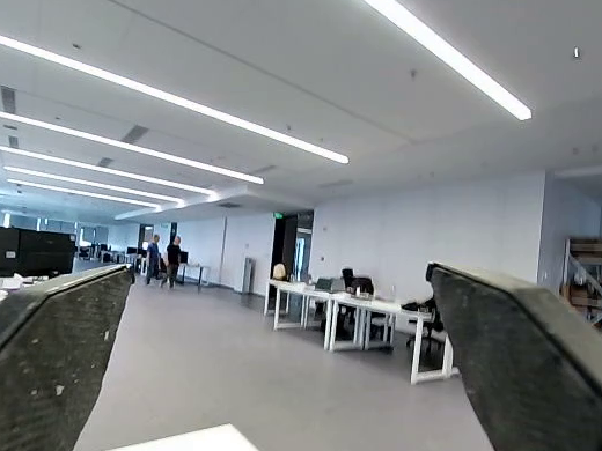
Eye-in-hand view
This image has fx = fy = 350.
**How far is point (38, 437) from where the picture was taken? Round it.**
6 cm

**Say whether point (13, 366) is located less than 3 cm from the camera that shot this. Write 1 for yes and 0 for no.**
0

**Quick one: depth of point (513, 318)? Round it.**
6 cm

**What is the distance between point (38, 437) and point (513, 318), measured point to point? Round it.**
9 cm

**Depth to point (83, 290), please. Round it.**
7 cm

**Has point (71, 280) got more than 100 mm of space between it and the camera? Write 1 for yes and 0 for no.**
0

